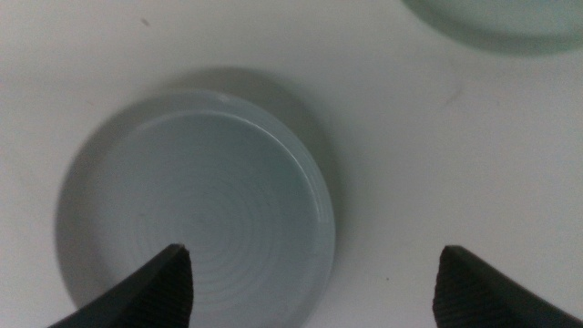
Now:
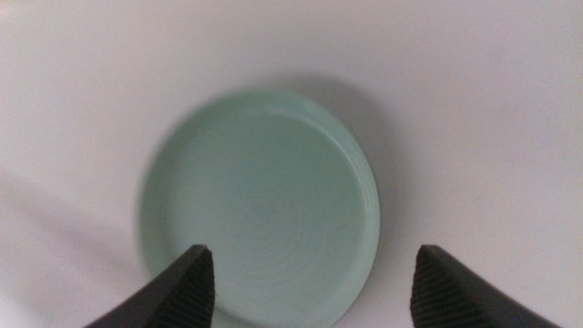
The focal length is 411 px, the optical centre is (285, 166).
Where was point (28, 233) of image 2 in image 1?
out of view
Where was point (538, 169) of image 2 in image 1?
out of view
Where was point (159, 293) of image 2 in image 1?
on the gripper
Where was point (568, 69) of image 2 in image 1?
out of view
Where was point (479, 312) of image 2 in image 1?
on the gripper
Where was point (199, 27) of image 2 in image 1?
out of view
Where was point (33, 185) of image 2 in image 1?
out of view
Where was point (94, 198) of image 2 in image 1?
out of view
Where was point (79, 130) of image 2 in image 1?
out of view
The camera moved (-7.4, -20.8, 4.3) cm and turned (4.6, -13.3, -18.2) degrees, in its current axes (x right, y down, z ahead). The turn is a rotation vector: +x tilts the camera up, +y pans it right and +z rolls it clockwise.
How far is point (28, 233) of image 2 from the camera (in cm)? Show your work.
In image 1: out of view, so can't triangulate
Depth ≈ 38.5 cm
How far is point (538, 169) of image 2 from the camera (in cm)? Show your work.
In image 1: out of view, so can't triangulate
Depth ≈ 25.6 cm
